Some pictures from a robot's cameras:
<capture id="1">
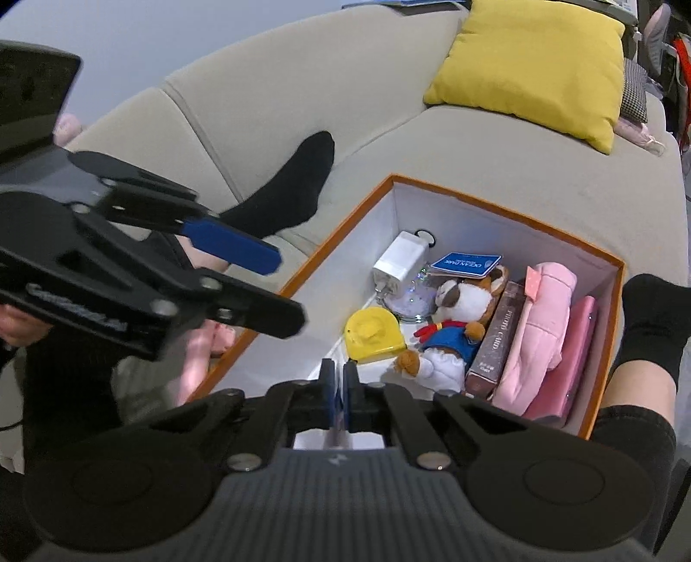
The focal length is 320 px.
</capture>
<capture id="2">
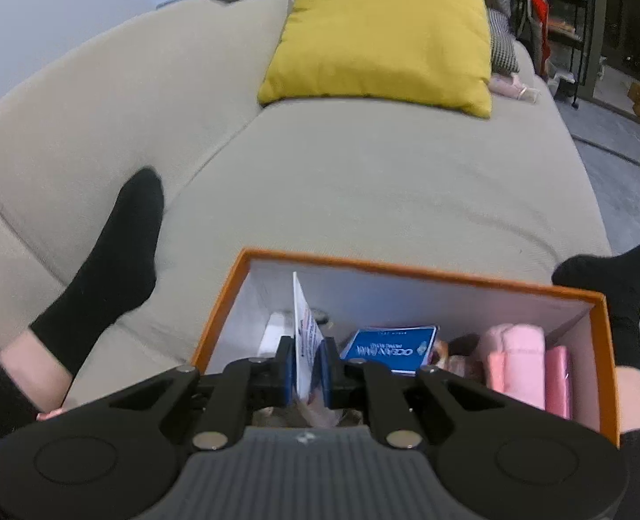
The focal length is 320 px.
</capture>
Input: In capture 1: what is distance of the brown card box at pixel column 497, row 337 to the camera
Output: 23.3 cm
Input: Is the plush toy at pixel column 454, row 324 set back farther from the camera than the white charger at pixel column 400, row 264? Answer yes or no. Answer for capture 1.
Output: no
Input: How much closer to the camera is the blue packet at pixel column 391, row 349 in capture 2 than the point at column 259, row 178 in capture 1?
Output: 31.8 cm
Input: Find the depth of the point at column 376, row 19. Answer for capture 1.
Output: 53.7 cm
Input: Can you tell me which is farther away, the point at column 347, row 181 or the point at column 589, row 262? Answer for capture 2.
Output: the point at column 347, row 181
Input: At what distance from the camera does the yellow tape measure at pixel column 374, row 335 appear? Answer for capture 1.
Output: 29.8 cm
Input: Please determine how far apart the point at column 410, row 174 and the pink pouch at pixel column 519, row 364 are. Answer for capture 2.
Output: 29.8 cm
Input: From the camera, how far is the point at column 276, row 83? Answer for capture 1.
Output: 47.5 cm
